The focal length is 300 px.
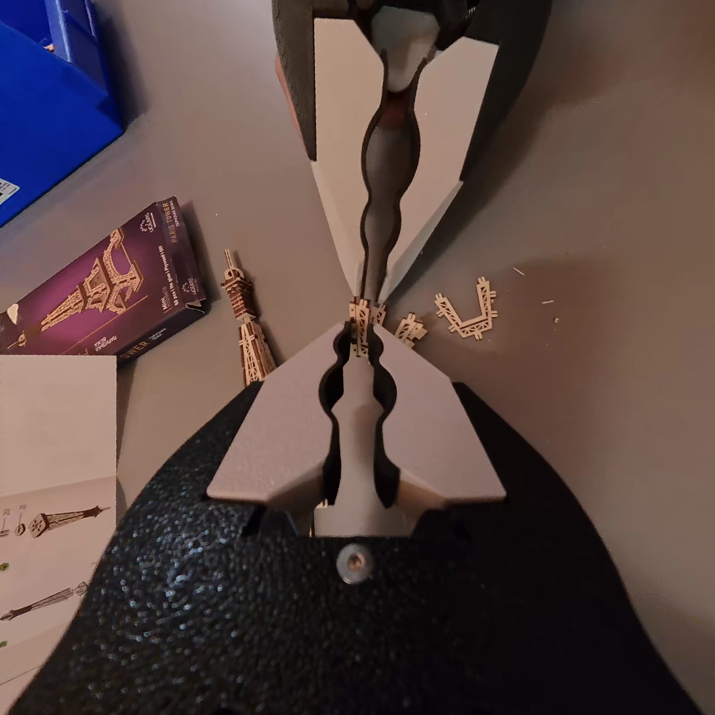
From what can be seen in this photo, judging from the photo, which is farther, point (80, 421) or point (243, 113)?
point (243, 113)

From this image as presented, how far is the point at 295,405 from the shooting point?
8.7cm

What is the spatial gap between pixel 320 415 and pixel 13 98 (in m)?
0.336

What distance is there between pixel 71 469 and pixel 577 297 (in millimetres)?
322

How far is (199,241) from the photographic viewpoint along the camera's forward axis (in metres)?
0.223

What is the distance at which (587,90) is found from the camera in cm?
15.9

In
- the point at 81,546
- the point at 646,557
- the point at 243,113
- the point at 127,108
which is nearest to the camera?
the point at 646,557

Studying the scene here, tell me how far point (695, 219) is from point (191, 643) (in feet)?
0.749

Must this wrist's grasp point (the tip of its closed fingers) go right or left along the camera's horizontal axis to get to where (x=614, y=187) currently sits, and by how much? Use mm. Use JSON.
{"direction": "right", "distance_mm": 128}

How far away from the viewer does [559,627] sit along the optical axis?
0.043 m

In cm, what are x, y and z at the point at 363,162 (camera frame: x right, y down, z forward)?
(0.3, -8.1, 12.4)

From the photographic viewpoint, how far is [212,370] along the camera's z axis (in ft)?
0.671

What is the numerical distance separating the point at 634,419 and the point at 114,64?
489mm

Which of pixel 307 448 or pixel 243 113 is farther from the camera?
pixel 243 113

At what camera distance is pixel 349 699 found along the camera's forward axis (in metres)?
0.037

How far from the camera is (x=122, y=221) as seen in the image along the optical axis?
25.0cm

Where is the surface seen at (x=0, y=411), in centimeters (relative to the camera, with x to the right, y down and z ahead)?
(-21.6, 3.3, 18.1)

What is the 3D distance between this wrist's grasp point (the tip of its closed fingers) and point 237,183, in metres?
0.159

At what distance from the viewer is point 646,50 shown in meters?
0.154

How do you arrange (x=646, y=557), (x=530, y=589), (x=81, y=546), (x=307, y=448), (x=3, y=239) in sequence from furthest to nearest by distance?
(x=3, y=239)
(x=81, y=546)
(x=646, y=557)
(x=307, y=448)
(x=530, y=589)

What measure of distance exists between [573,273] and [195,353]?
23.3 centimetres

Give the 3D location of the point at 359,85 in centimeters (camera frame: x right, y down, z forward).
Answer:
(0.1, -9.8, 10.8)

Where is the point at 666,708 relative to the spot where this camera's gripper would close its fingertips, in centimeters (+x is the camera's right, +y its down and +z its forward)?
(4.1, 6.1, -11.3)

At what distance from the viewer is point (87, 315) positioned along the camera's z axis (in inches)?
8.70

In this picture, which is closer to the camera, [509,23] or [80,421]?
[509,23]

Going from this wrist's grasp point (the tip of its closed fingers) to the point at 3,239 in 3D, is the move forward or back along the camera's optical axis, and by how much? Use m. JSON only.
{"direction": "forward", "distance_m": 0.143}
